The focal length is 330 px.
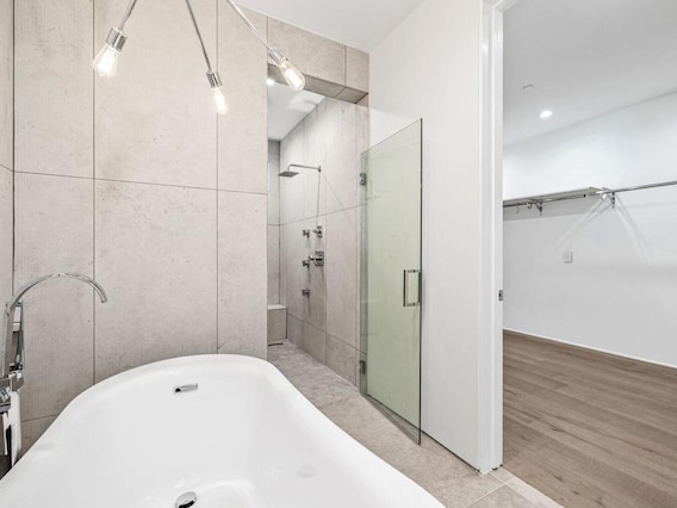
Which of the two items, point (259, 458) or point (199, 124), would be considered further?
point (199, 124)

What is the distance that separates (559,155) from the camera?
401 cm

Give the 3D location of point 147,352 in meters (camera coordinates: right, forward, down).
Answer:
(-1.03, 1.86, 0.53)

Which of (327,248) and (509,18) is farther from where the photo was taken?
(327,248)

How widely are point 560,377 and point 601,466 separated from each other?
136 cm

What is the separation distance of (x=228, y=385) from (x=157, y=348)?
1.77 feet

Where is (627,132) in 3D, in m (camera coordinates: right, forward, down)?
(3.06, 3.37, -1.28)

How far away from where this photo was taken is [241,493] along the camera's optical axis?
1454mm

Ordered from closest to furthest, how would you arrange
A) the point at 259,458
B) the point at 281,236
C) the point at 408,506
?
the point at 408,506
the point at 259,458
the point at 281,236

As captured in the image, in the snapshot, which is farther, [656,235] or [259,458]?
[656,235]

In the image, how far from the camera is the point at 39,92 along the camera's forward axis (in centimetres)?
165

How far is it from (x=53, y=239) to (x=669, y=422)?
3.76m

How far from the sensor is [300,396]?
1.31 m

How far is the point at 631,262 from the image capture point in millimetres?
3300

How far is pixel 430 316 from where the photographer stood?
203cm

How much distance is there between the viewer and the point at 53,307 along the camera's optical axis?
66.3 inches

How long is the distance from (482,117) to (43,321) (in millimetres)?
2387

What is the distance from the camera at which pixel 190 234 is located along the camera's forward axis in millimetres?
1955

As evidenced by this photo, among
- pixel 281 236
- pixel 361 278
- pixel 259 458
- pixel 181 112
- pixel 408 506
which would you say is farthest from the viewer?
pixel 281 236

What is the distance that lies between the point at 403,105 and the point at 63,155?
1.96 meters

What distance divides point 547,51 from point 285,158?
3115mm

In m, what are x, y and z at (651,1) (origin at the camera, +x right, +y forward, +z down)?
(1.91, 1.93, -1.53)

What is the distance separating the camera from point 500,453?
1712 millimetres
